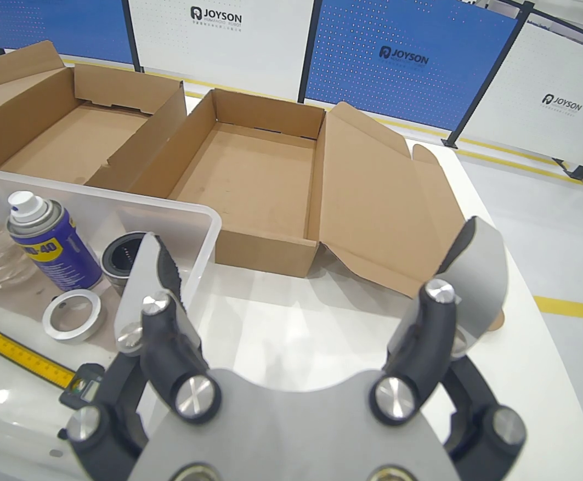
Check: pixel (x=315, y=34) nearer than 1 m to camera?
no
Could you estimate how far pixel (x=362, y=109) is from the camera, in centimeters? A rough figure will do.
226
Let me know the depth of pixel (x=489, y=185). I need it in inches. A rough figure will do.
76
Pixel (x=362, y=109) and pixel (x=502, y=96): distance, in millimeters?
1145
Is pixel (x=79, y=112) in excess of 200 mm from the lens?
yes
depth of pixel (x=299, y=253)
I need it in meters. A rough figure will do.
0.28
